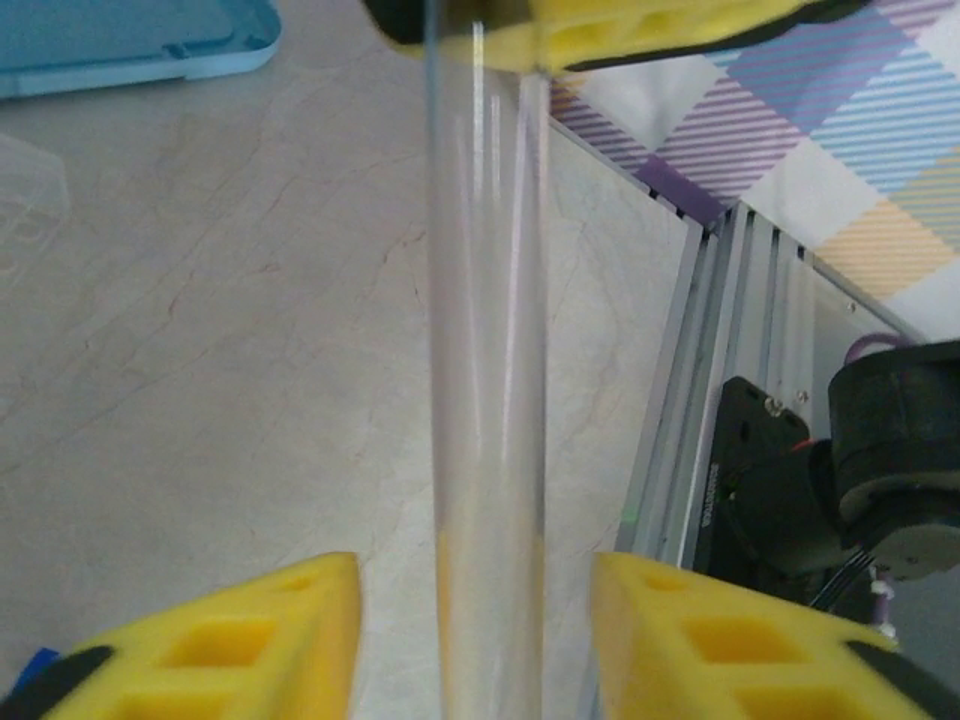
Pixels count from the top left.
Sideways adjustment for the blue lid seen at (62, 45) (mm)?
Left by 208 millimeters

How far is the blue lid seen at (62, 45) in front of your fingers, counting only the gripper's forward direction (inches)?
11 inches

